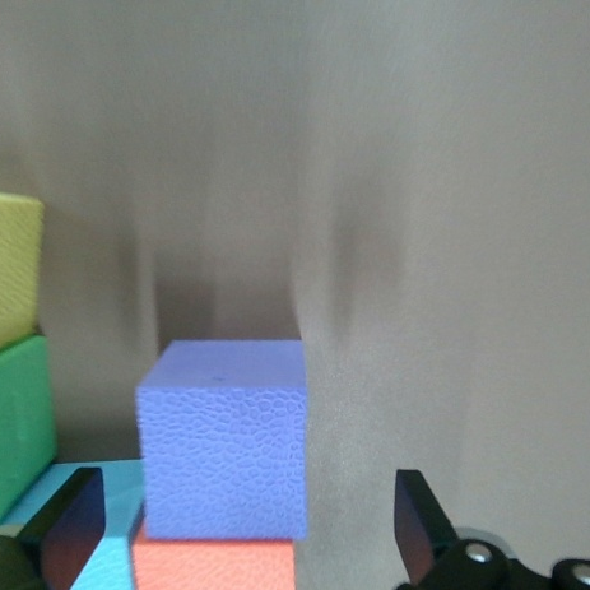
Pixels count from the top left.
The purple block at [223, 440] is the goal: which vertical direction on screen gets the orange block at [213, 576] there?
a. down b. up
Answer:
b. up
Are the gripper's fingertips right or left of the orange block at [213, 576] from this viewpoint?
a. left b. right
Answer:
b. right
